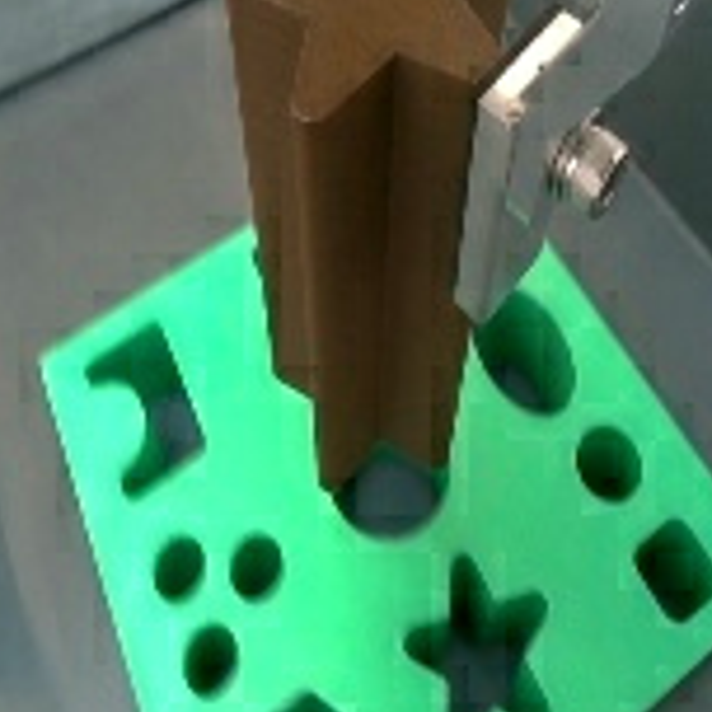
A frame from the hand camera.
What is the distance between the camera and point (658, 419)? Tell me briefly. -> Along the camera's viewing axis, point (658, 419) is 12.2 inches out.
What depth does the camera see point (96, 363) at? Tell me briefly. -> The distance between the lens and point (96, 363) is 13.4 inches.
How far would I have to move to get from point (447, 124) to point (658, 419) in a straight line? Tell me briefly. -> A string stretched from point (447, 124) to point (658, 419) would measure 9.0 inches.
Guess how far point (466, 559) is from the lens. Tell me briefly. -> From the lens, point (466, 559) is about 11.6 inches away.
